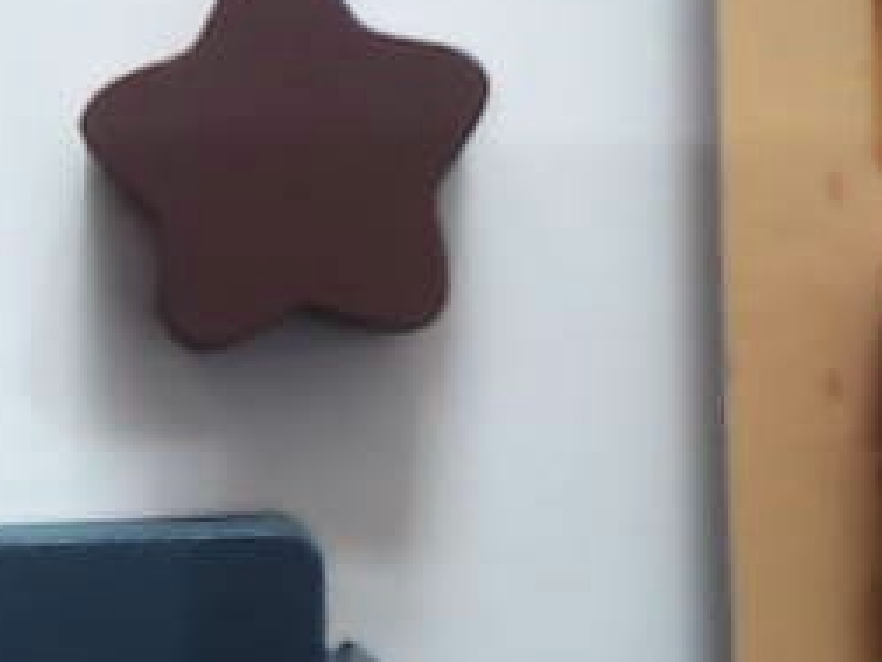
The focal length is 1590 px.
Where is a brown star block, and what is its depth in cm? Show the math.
Location: (281, 152)
Opposite edges: (125, 78), (446, 271)
Span in the image = √((446 − 125)² + (271 − 78)²) = 375 px
Real span ≈ 3.2 cm
Distance = focal length × real span ÷ span in the image = 1590 × 3.2 ÷ 375 = 13.6 cm
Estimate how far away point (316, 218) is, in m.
0.137
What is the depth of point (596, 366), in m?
0.146
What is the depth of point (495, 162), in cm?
14.6
